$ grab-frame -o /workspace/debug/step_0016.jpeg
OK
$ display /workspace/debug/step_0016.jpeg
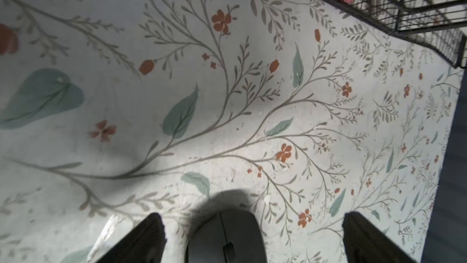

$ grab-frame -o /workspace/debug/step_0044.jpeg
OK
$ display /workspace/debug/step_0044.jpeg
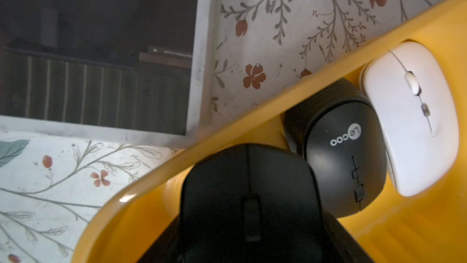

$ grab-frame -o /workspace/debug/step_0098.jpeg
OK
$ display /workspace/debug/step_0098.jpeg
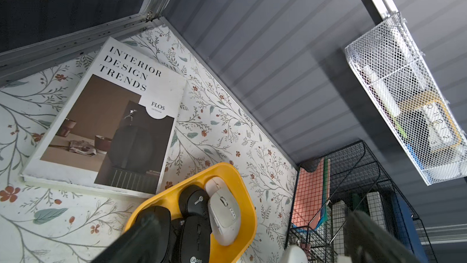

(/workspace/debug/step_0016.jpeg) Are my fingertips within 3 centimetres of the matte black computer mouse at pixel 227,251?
No
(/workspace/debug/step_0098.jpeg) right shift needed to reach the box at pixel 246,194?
No
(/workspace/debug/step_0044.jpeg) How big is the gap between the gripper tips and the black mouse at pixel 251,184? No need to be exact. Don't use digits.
Three centimetres
